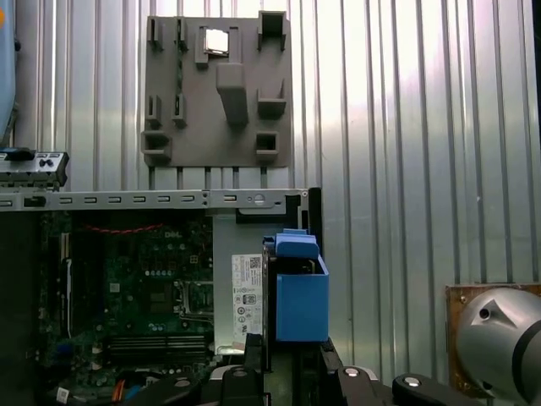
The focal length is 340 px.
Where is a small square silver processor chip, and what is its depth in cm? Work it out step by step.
Pixel: (216, 38)
Edges: (216, 30), (216, 54)
Size in pixels = 54 − 30 = 24 px
Actual size ≈ 3.5 cm
Distance from the camera = focal length × actual size / size in pixels = 340 × 3.5 / 24 = 49.6 cm
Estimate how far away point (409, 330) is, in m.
0.473
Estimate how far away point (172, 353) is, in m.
0.440
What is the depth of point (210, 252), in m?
0.450
